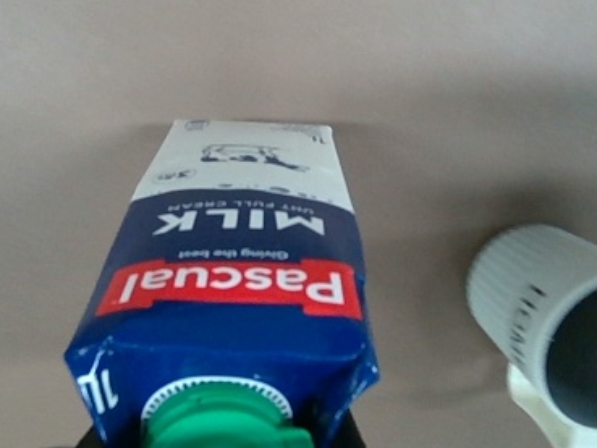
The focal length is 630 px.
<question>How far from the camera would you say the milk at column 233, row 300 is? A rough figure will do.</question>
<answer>It's about 5 inches away.</answer>
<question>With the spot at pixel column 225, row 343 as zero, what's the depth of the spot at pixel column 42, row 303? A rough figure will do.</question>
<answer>The spot at pixel column 42, row 303 is 9 inches farther back.</answer>
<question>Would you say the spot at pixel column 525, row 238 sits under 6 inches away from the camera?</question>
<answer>no</answer>
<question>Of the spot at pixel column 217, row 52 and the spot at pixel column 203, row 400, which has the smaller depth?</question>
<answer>The spot at pixel column 203, row 400 is in front.</answer>
